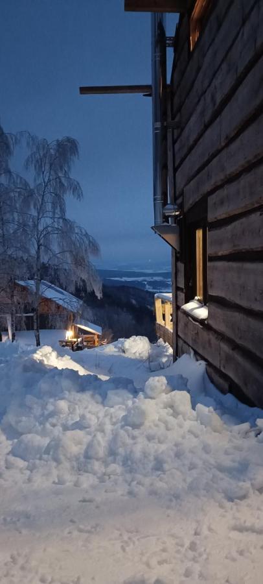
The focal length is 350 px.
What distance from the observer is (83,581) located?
1.33 m

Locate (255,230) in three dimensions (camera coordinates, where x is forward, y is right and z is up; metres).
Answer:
(2.46, 0.87, 0.43)

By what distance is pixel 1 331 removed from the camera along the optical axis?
19.1 meters

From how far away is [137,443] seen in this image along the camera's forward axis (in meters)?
2.19

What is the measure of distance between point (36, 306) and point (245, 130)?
11.2 meters

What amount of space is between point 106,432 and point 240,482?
0.92 m

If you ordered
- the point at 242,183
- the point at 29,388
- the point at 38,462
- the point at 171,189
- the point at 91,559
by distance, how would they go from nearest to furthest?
the point at 91,559 < the point at 38,462 < the point at 242,183 < the point at 29,388 < the point at 171,189

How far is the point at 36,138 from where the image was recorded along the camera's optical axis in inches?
502

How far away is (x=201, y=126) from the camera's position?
3.83 m

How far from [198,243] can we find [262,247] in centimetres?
244

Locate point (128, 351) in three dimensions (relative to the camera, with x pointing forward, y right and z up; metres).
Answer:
(10.42, -0.09, -1.77)

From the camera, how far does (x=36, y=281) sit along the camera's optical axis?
41.4 feet

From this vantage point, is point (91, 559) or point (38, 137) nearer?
point (91, 559)

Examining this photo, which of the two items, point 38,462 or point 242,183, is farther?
point 242,183

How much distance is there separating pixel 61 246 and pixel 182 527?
1165cm

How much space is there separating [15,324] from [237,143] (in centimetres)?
1434

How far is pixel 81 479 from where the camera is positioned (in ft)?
6.49

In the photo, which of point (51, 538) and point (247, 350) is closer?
point (51, 538)

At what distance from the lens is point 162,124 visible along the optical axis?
514 cm

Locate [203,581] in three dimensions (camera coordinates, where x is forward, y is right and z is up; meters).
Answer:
(1.30, 0.27, -1.08)

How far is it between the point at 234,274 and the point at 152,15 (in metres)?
4.58

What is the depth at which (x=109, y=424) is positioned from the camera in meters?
2.43

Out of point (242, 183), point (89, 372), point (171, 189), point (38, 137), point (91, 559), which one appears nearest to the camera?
point (91, 559)
